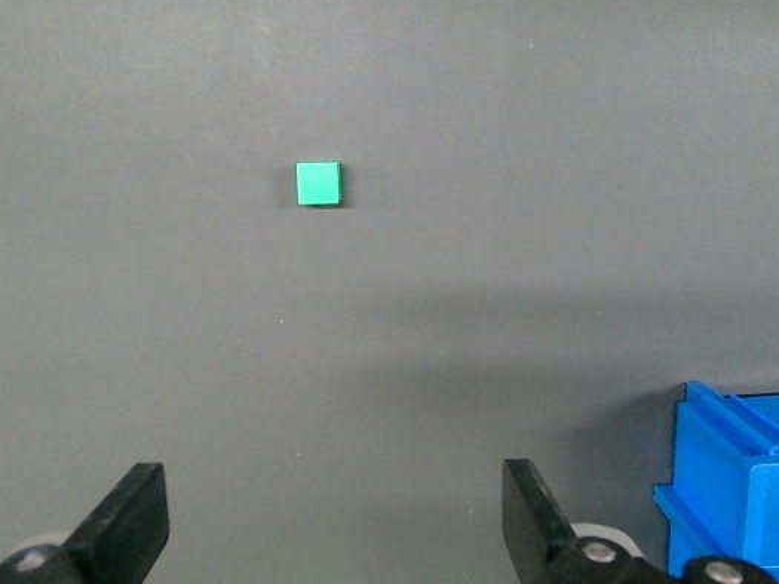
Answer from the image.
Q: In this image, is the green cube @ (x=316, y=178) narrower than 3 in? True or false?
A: True
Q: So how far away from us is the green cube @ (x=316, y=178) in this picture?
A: 50.1 cm
